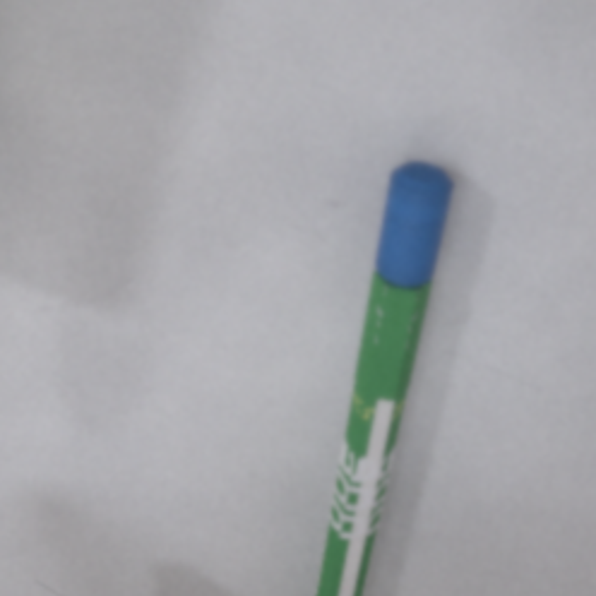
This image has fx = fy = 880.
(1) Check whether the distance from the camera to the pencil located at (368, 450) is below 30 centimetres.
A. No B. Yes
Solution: B. Yes
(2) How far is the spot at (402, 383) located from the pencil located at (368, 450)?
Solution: 1.1 centimetres
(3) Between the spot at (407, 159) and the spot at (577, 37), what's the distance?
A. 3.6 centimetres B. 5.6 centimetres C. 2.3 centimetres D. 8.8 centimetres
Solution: C. 2.3 centimetres
